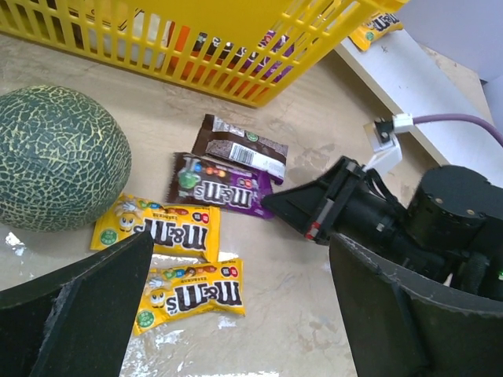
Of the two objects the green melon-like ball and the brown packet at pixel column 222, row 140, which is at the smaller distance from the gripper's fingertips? The green melon-like ball
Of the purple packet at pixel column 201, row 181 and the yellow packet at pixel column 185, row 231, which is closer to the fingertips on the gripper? The yellow packet
